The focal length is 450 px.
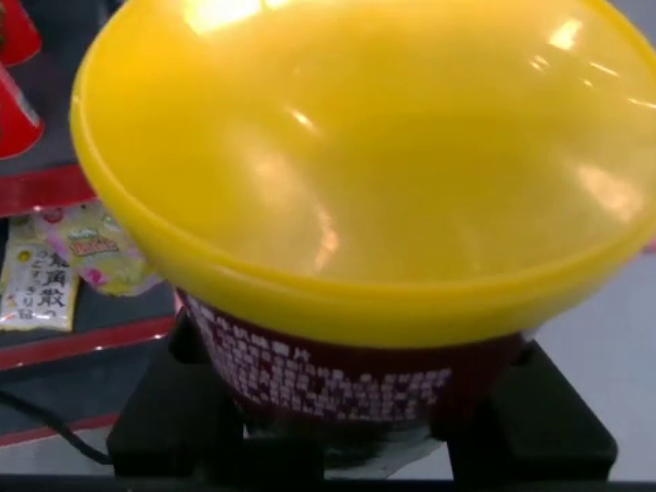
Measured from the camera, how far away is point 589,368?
4.387 ft

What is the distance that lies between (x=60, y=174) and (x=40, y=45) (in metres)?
0.188

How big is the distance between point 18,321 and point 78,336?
0.331 ft

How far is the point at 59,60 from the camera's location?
47.0cm

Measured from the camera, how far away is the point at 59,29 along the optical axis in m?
0.496

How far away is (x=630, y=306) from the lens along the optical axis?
56.81 inches

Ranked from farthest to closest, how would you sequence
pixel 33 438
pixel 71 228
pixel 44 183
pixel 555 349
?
pixel 555 349
pixel 33 438
pixel 71 228
pixel 44 183

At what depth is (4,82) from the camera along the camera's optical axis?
36.0 centimetres

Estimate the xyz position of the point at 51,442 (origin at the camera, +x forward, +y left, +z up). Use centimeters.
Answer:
(101.5, 65.9, -46.7)

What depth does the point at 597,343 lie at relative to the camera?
1.375m

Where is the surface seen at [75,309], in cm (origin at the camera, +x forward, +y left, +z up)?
(75.8, 44.5, -11.3)

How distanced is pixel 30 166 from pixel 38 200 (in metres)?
0.035

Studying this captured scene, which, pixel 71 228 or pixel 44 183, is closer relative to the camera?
pixel 44 183

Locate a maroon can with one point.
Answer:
(381,205)

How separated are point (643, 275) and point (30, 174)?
1684 millimetres

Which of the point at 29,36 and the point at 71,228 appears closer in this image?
the point at 29,36

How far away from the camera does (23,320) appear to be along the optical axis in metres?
0.724

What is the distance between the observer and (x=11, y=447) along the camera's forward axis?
3.305 ft
